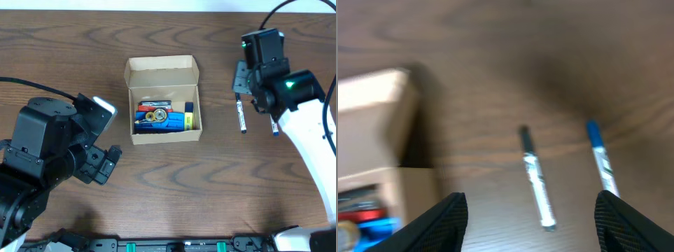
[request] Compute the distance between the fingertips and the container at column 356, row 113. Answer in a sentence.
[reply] The gap is 0.325 m.
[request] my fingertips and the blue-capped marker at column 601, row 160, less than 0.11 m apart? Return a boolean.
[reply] false
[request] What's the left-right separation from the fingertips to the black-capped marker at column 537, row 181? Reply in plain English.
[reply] 0.011 m right to line up with the black-capped marker at column 537, row 181.
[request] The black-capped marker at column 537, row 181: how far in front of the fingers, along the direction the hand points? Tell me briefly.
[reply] About 0.175 m.
